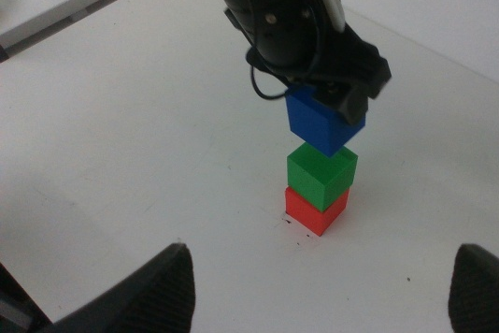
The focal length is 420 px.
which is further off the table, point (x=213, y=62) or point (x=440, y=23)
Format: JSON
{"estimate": "point (x=440, y=23)"}
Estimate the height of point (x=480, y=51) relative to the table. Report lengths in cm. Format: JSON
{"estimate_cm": 5.2}
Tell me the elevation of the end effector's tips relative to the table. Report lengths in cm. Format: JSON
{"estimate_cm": 30.8}
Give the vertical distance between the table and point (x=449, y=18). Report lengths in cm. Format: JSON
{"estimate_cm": 7.8}
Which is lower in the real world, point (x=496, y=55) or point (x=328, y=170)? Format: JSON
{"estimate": "point (x=496, y=55)"}
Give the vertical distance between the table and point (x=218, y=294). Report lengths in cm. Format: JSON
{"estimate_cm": 0.0}
